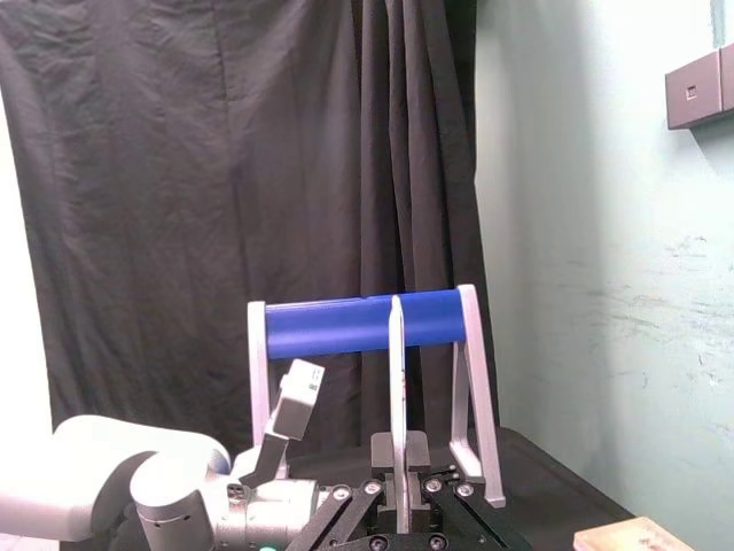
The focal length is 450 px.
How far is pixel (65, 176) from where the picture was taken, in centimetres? 130.8 centimetres
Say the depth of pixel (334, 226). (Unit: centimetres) 121.1 centimetres
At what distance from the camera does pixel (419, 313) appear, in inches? 23.1 inches
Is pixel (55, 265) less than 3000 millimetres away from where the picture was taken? yes
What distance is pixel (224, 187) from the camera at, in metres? 1.249 metres
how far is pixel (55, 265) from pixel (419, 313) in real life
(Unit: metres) 1.238 metres
